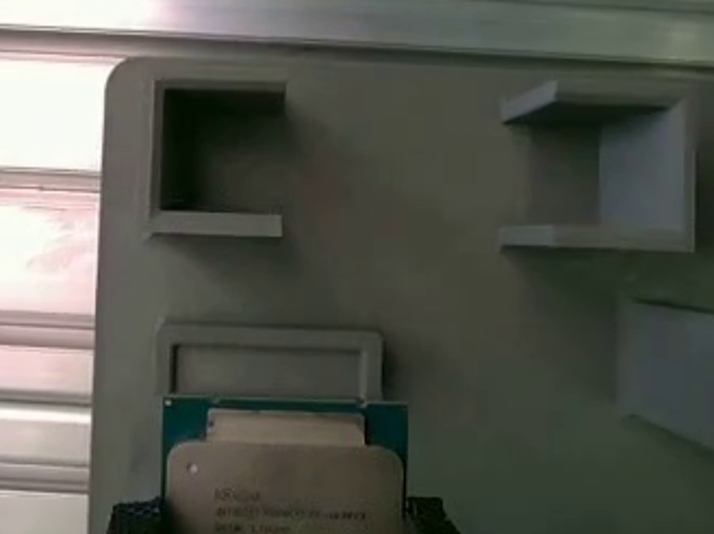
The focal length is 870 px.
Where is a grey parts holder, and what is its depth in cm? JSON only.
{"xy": [613, 142], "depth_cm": 22.4}
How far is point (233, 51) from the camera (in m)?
0.24
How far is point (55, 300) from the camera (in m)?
0.24
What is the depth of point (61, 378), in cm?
23.9
